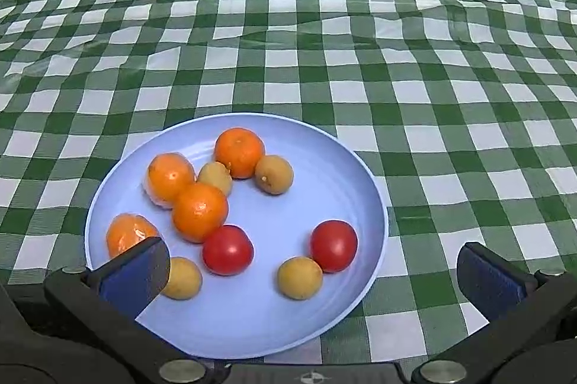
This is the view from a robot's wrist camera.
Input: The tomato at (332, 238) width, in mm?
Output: about 29 millimetres
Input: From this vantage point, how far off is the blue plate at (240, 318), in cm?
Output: about 24.3 centimetres
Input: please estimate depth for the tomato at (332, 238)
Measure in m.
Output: about 0.262 metres
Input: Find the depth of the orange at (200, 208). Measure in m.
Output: about 0.265 metres
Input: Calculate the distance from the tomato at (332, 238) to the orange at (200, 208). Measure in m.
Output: about 0.083 metres
